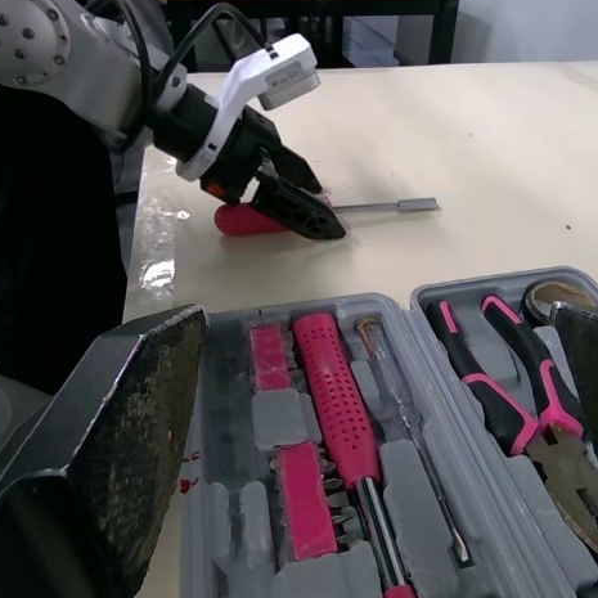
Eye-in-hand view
To grasp the pink perforated handle at (338, 404), the gripper must open about 21 millimetres.
Between the screwdriver at (238, 219) and the pink perforated handle at (338, 404), the one that comes first in depth is the pink perforated handle.
